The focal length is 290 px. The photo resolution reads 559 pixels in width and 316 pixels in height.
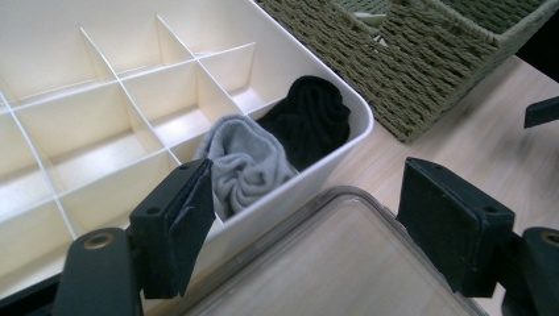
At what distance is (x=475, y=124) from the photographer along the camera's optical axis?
0.342 metres

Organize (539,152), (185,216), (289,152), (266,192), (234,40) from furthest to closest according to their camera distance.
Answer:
(539,152) > (234,40) > (289,152) > (266,192) > (185,216)

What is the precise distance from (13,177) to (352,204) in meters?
0.235

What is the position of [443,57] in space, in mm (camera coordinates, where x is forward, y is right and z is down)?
(229, 132, -81)

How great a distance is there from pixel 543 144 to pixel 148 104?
0.452 m

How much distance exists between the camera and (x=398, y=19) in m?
0.240

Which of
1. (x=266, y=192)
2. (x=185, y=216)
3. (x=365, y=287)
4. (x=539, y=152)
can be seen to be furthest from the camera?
(x=539, y=152)

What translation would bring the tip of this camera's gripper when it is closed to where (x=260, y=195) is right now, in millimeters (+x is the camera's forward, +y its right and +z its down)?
(33, -20, 12)

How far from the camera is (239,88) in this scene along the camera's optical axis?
0.895 ft

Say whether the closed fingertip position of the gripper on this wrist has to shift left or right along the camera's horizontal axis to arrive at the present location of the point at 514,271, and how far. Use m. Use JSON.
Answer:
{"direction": "right", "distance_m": 0.042}

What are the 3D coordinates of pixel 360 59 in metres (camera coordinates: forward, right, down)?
(0.284, 0.080, -0.098)

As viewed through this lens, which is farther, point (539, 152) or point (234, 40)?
point (539, 152)

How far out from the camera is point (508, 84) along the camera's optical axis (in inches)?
16.54

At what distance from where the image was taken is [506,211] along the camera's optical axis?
0.215 feet

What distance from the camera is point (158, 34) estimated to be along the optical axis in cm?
24.6

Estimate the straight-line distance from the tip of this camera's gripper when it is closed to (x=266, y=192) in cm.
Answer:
3.7

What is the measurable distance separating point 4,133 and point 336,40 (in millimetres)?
275

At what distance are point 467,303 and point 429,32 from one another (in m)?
0.209

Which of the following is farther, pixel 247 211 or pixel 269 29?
pixel 269 29

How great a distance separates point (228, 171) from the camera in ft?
0.498

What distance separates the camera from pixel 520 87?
426mm

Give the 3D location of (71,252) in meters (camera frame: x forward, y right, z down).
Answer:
(0.061, -0.045, 0.020)

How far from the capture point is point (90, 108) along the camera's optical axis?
0.185 meters

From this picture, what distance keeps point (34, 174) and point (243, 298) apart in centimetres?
15.6

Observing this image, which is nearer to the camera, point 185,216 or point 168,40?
point 185,216

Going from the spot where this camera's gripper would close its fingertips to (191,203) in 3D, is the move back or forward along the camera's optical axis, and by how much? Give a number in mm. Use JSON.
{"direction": "back", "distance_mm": 34}

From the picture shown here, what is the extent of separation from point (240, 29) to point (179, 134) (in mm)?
107
